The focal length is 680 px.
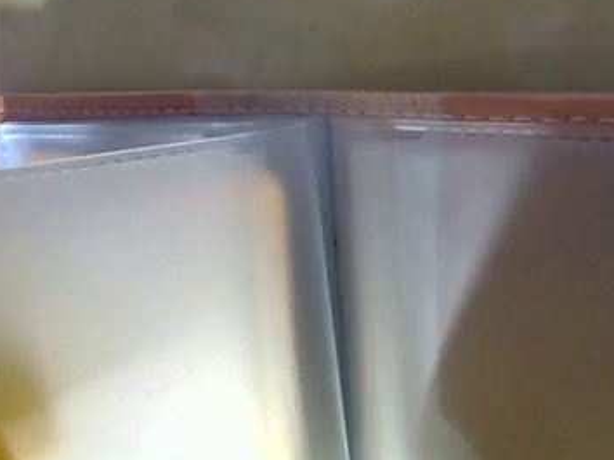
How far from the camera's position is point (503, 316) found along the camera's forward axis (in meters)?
0.08

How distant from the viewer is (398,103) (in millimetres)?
83

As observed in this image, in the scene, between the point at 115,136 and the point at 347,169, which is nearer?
the point at 347,169

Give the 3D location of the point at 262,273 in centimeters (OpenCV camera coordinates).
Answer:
(-0.6, 0.6, 9.4)

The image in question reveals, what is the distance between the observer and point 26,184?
0.265 feet

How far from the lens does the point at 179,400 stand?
0.330 ft

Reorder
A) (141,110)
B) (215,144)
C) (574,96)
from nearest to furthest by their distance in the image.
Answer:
(574,96)
(215,144)
(141,110)

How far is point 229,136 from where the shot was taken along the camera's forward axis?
0.307 ft

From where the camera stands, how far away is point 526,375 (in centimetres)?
8.1

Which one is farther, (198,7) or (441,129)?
(198,7)

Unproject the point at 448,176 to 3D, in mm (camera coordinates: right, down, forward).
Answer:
(17, -6, 80)

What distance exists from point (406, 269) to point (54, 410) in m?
0.05

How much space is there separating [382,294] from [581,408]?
29mm

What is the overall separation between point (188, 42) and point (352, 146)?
0.119 feet

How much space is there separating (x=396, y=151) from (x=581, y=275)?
0.03m

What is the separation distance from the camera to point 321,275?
93 mm

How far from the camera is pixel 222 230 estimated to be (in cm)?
9.3

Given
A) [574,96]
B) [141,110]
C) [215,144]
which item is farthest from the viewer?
[141,110]

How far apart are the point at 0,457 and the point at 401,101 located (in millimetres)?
58

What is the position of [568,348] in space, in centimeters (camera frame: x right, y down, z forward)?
(3.1, 1.4, 7.7)

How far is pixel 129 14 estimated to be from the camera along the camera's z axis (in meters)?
0.11

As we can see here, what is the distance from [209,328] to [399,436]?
3.1 cm
